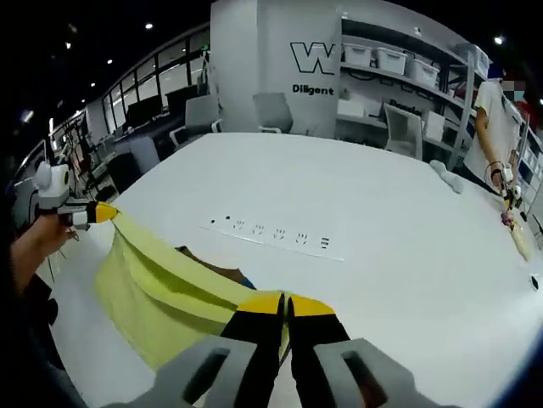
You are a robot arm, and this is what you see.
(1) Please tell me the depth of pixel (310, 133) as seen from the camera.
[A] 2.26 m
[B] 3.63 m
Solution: A
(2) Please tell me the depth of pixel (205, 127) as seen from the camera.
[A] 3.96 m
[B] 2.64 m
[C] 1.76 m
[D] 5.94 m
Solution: C
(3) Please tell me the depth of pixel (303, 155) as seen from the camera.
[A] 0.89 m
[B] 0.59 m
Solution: B
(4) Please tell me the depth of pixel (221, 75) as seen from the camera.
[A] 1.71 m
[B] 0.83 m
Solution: A
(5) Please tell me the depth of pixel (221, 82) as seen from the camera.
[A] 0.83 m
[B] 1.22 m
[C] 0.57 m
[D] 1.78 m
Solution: D
